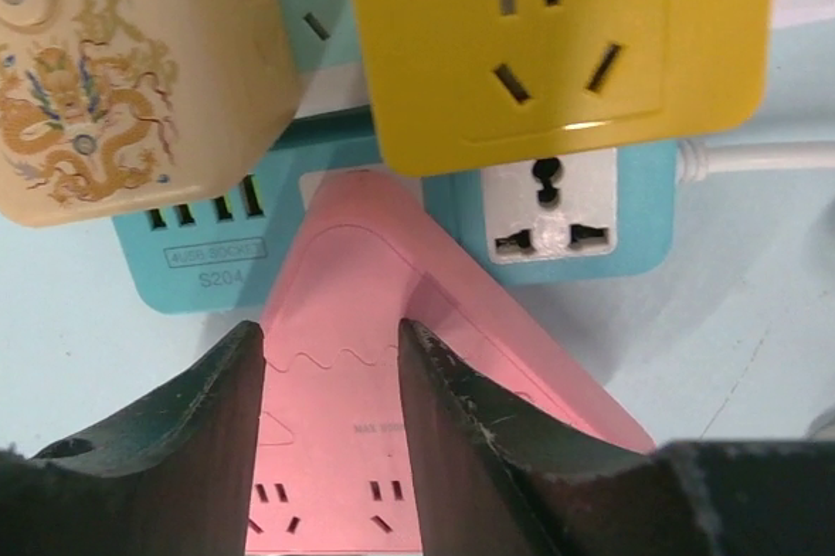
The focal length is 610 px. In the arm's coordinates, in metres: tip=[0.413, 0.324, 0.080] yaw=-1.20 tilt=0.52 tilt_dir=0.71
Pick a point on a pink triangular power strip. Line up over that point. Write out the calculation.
Pink triangular power strip: pixel (374, 270)
Where the gripper would land: (336, 316)
Error right in the picture ≈ 0.010 m
Error up in the picture ≈ 0.013 m
Picture right, in the arm's axes = (cos(yaw), sin(yaw)) = (cos(-1.20), sin(-1.20)) = (0.362, -0.932)
Picture up, in the arm's axes = (-sin(yaw), cos(yaw)) = (0.932, 0.362)
Move = error right * picture right + error up * picture up = 0.010 * (0.362, -0.932) + 0.013 * (0.932, 0.362) = (0.016, -0.005) m
Target = tip + move = (0.413, 0.324) + (0.016, -0.005) = (0.429, 0.319) m
Distance to move = sqrt(0.016^2 + (-0.005)^2) = 0.017 m
Lined up before the move (within 0.02 m)? 0.017 < 0.02, so yes
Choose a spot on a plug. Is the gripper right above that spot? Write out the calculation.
Plug: pixel (563, 33)
Where the gripper would land: (336, 316)
Error right in the picture ≈ 0.040 m
Error up in the picture ≈ 0.070 m
Picture right, in the arm's axes = (cos(yaw), sin(yaw)) = (cos(-1.20), sin(-1.20)) = (0.362, -0.932)
Picture up, in the arm's axes = (-sin(yaw), cos(yaw)) = (0.932, 0.362)
Move = error right * picture right + error up * picture up = 0.040 * (0.362, -0.932) + 0.070 * (0.932, 0.362) = (0.080, -0.012) m
Target = tip + move = (0.413, 0.324) + (0.080, -0.012) = (0.493, 0.312) m
Distance to move = sqrt(0.080^2 + (-0.012)^2) = 0.081 m
Lined up (within 0.02 m)? 0.081 >= 0.02, so no
